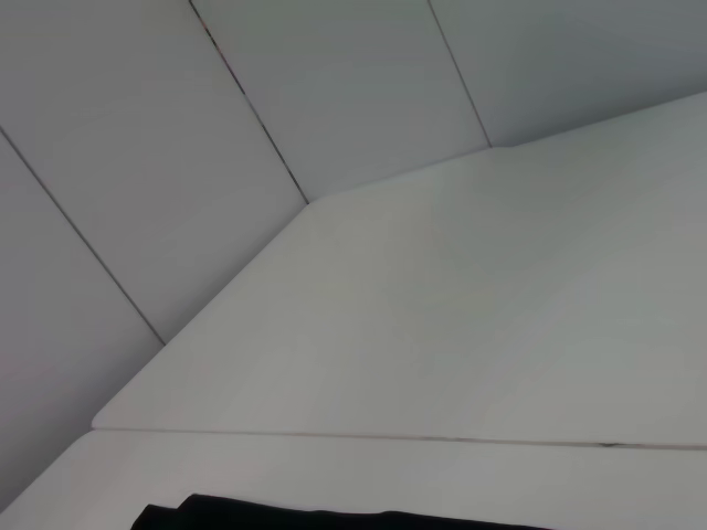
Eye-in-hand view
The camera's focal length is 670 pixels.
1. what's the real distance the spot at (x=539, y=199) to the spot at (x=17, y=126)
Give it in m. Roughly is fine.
Approx. 0.69 m.
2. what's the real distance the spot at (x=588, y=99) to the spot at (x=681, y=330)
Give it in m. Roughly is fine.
Approx. 0.51 m.
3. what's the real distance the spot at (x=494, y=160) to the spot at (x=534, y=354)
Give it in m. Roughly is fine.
Approx. 0.50 m.
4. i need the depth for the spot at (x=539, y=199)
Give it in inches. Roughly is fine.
Approx. 31 in.
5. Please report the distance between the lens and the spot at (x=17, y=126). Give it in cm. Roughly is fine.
Approx. 90 cm.
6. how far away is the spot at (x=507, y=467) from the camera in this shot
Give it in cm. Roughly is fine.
Approx. 46 cm.
